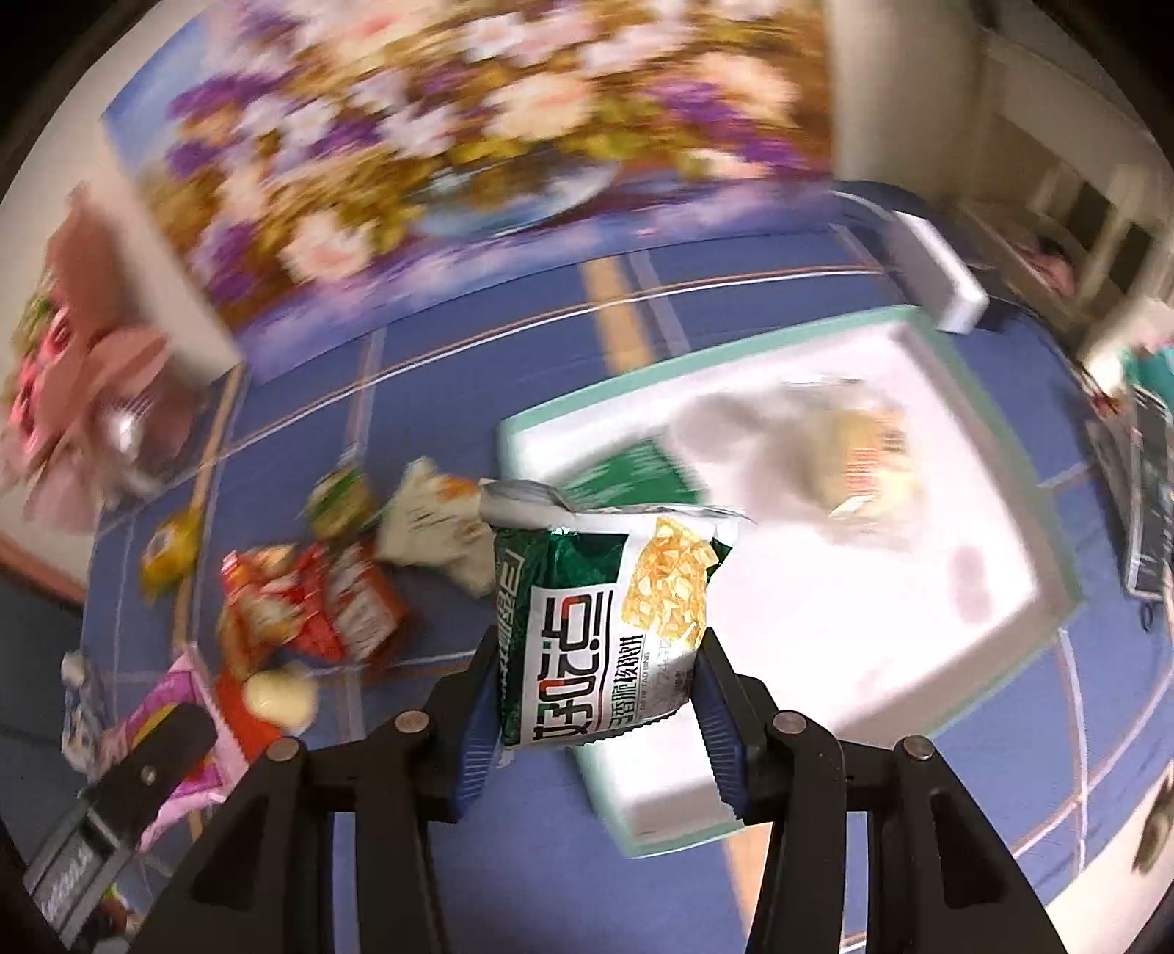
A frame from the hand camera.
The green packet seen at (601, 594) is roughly 1.9 inches across.
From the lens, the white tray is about 7.6 inches away.
